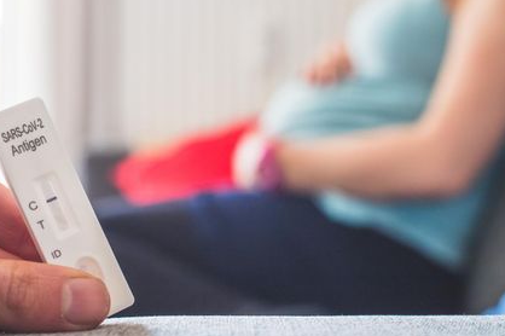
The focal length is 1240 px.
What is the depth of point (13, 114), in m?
0.370
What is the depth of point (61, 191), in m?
0.373
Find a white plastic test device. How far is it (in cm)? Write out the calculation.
Pixel: (53, 197)
Endpoints: (5, 110), (119, 311)
Size in the image = √((119 - 5)² + (311 - 110)²) = 231 px
Actual size ≈ 6.9 cm
Distance from the camera = focal length × actual size / size in the image = 1240 × 6.9 / 231 = 37.0 cm
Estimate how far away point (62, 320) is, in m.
0.362
